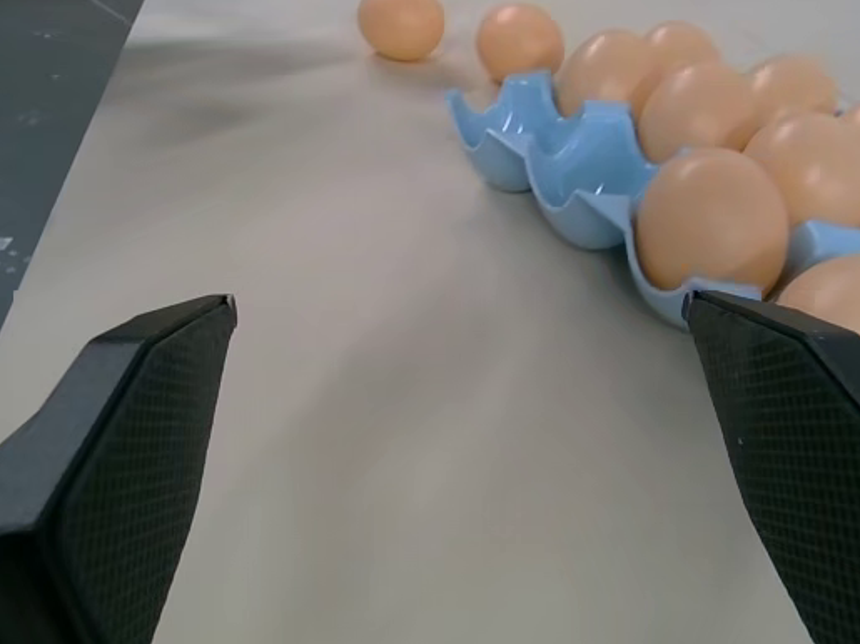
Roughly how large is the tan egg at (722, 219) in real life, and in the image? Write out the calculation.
Real size: about 4.1 cm
Opposite edges: (637, 218), (787, 221)
Apparent size = sqrt((787 - 637)^2 + (221 - 218)^2) = 150 px
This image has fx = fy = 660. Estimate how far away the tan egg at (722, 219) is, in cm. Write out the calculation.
Distance = focal length * real size / apparent size = 660 * 4.1 / 150 = 18.0 cm
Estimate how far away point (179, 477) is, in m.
0.078
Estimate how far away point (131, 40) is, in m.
0.358
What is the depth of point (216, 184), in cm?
25.3
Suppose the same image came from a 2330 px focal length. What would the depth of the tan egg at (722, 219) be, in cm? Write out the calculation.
Distance = focal length * real size / apparent size = 2330 * 4.1 / 150 = 63.7 cm
